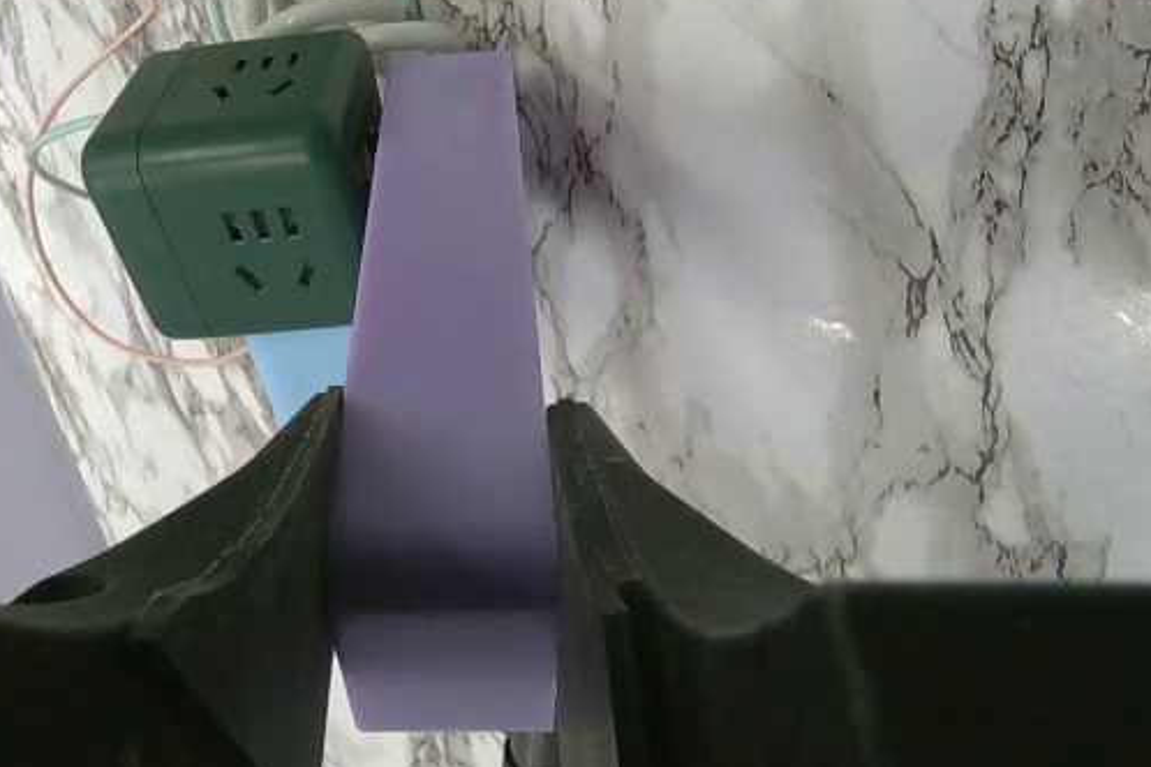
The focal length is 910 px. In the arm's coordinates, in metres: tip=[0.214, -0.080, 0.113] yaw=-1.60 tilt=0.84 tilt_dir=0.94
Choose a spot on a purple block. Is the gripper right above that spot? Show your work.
Purple block: pixel (442, 419)
Where the gripper would land: (767, 254)
Error right in the picture ≈ 0.007 m, after correcting for the viewing angle (in raw pixels, the point is left of the landing spot)
Error up in the picture ≈ 0.009 m, after correcting for the viewing angle (in raw pixels, the point is below the landing spot)
Picture right, in the arm's axes = (cos(yaw), sin(yaw)) = (cos(-1.60), sin(-1.60)) = (-0.029, -1.000)
Picture up, in the arm's axes = (-sin(yaw), cos(yaw)) = (1.000, -0.029)
Move = error right * picture right + error up * picture up = 0.007 * (-0.029, -1.000) + 0.009 * (1.000, -0.029) = (0.009, -0.007) m
Goal = tip + move = (0.214, -0.080) + (0.009, -0.007) = (0.223, -0.087) m
Distance to move = sqrt(0.009^2 + (-0.007)^2) = 0.011 m
Lined up (within 0.02 m)? 0.011 < 0.02, so yes
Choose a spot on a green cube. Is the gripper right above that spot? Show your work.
Green cube: pixel (234, 209)
Where the gripper would land: (767, 254)
Error right in the picture ≈ -0.078 m
Error up in the picture ≈ 0.018 m
Picture right, in the arm's axes = (cos(yaw), sin(yaw)) = (cos(-1.60), sin(-1.60)) = (-0.029, -1.000)
Picture up, in the arm's axes = (-sin(yaw), cos(yaw)) = (1.000, -0.029)
Move = error right * picture right + error up * picture up = -0.078 * (-0.029, -1.000) + 0.018 * (1.000, -0.029) = (0.020, 0.077) m
Goal = tip + move = (0.214, -0.080) + (0.020, 0.077) = (0.234, -0.003) m
Distance to move = sqrt(0.020^2 + 0.077^2) = 0.080 m
Lined up (within 0.02 m)? 0.080 >= 0.02, so no
